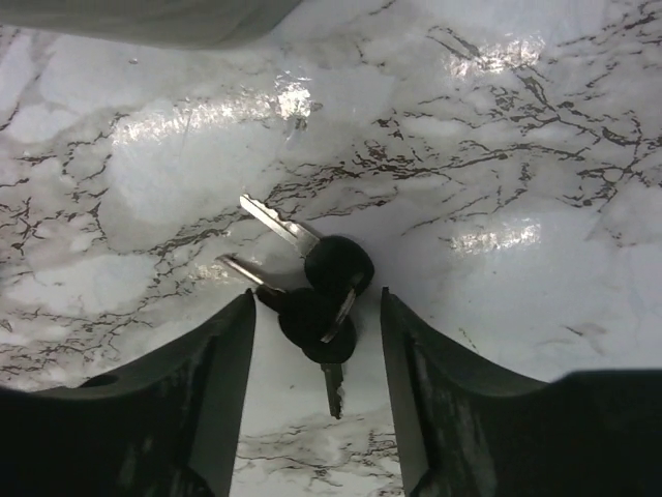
Need depth of point x=532, y=247 from the camera. In mm, please.
138

depth from camera for point x=30, y=370
In mm, please.
191

What depth does the camera see point x=419, y=275 at, in mm?
147

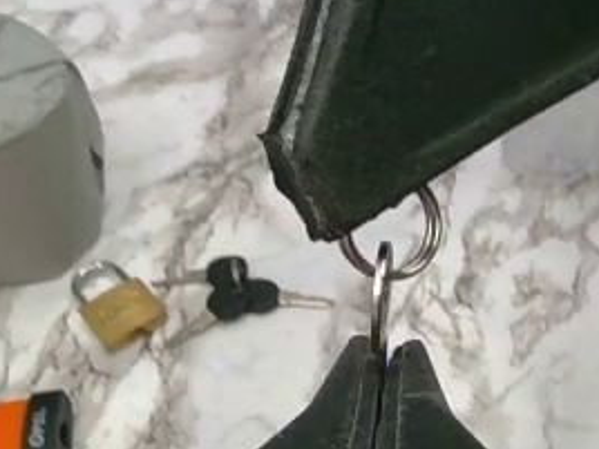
Need depth of point x=72, y=130 from the camera. In mm, please.
476

depth from camera for point x=325, y=137
In mm, please.
106

What depth does the camera see point x=307, y=282 at, in mm?
513

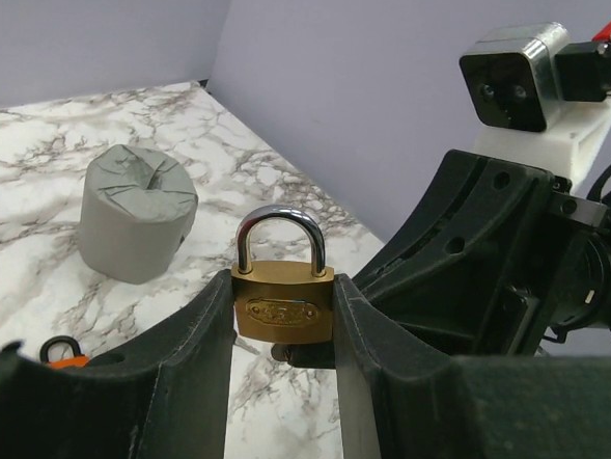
Need depth of point x=278, y=253 from the camera. In mm, please.
587

depth from camera for point x=572, y=323
In mm, please.
207

What depth does the camera see point x=267, y=8 at, in mm?
727

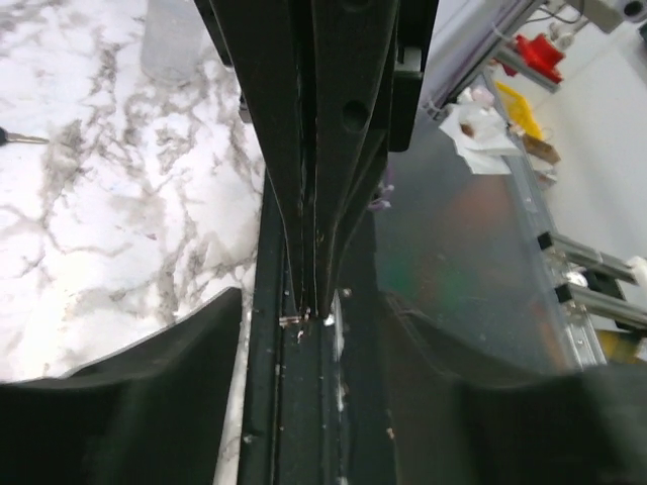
Need depth of point x=237, y=254 from the camera. In mm, please.
427

depth from camera for point x=571, y=151
In mm, please.
2371

What depth does the camera see point x=589, y=171 at, in mm?
2232

